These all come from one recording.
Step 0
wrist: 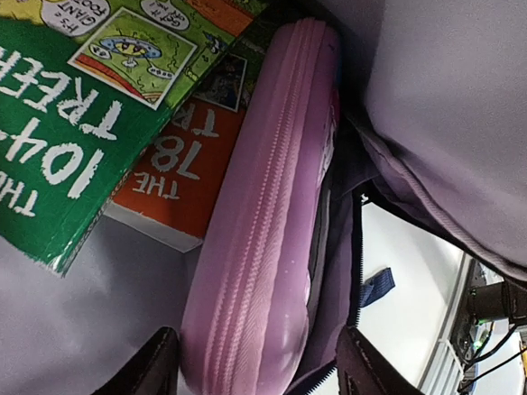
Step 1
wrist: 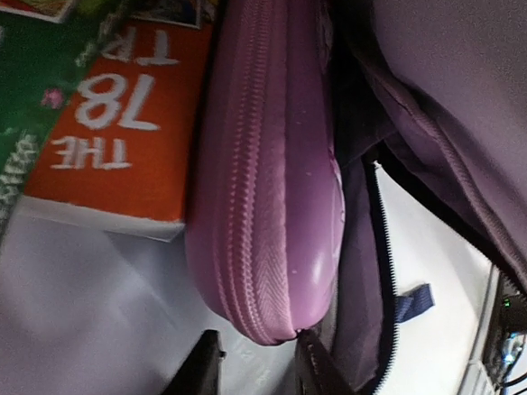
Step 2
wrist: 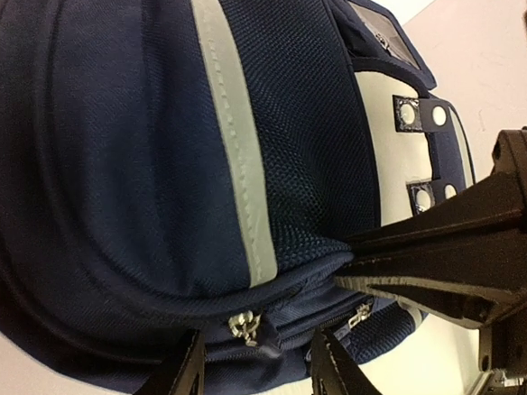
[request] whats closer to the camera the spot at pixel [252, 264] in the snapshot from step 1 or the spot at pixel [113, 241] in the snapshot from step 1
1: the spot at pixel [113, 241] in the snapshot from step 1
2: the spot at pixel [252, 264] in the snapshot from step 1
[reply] 2
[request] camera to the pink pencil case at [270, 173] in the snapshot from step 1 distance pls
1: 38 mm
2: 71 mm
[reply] 2
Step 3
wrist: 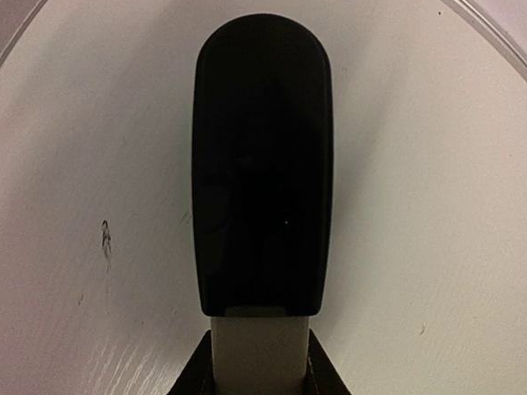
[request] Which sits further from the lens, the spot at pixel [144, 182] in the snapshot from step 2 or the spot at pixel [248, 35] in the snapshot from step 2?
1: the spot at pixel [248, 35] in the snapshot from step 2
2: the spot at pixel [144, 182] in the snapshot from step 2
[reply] 1
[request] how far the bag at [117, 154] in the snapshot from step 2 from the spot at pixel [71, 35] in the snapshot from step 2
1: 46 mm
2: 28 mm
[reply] 1
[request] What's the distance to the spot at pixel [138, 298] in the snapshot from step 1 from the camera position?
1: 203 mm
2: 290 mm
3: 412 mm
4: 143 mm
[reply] 4
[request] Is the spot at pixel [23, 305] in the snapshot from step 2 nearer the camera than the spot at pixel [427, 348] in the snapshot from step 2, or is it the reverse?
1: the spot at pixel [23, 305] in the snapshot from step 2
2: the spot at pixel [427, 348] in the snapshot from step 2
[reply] 1
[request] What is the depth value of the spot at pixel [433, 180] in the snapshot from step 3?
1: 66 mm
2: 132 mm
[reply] 2
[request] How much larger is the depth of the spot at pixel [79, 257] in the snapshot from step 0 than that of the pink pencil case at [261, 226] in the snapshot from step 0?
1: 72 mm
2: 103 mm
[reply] 1
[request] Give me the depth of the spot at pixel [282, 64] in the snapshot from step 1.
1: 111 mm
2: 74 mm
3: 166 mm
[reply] 2
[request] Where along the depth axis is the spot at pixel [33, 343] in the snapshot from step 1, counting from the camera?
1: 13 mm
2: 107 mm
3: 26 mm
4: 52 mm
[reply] 2
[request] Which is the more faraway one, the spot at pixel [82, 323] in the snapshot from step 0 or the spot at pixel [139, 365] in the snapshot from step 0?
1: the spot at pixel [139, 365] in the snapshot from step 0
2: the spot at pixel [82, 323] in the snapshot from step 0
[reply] 2
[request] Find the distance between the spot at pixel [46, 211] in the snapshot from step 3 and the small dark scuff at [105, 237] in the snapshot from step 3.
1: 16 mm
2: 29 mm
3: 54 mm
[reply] 2
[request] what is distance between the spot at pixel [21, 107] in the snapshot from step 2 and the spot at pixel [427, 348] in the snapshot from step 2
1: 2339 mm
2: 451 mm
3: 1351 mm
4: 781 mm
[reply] 2
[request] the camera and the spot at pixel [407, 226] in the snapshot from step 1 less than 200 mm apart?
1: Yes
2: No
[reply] 2
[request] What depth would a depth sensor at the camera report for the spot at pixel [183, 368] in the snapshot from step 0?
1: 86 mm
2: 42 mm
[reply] 1
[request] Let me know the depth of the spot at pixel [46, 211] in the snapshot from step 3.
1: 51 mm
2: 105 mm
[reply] 2
